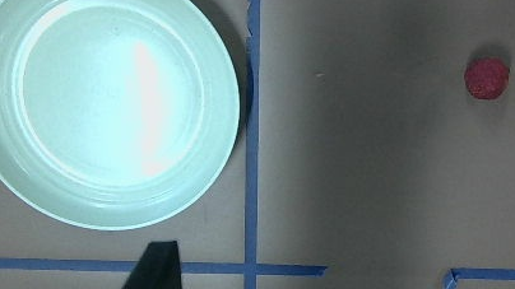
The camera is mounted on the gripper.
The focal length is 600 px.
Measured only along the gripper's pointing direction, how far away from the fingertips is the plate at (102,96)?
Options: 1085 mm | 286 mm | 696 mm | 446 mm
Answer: 286 mm
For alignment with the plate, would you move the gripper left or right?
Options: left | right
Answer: left
